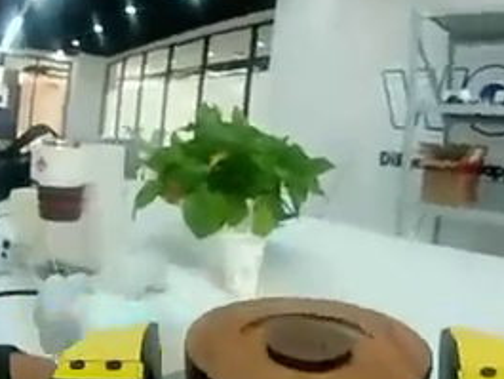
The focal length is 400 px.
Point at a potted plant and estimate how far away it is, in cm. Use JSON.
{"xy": [236, 178], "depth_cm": 69.5}
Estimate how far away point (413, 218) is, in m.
2.26
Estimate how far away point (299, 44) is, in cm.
343.5
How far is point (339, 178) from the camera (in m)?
3.21
